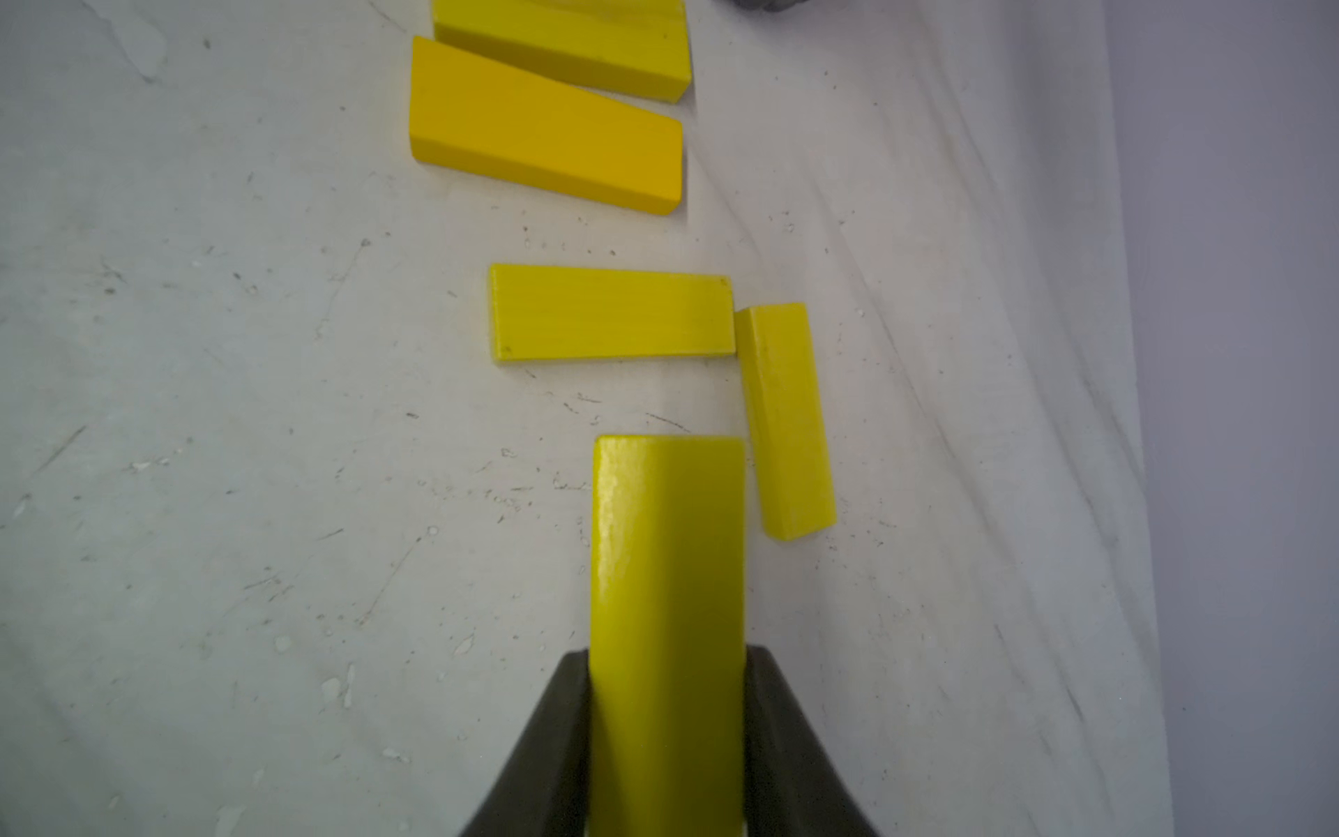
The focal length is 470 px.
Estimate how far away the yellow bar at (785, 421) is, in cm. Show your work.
Actual span ≈ 3.2 cm
Edge pixels: (751, 426), (822, 416)
Span in the image = √((822 - 751)² + (426 - 416)²) = 72 px
Depth = focal length × actual span / span in the image = 470 × 3.2 / 72 = 20.9 cm
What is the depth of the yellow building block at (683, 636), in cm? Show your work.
Actual span ≈ 2.9 cm
Edge pixels: (591, 636), (743, 637)
Span in the image = √((743 - 591)² + (637 - 636)²) = 152 px
Depth = focal length × actual span / span in the image = 470 × 2.9 / 152 = 9.0 cm
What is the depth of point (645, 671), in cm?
8.4
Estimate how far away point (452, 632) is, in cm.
15.1
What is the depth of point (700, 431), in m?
0.194
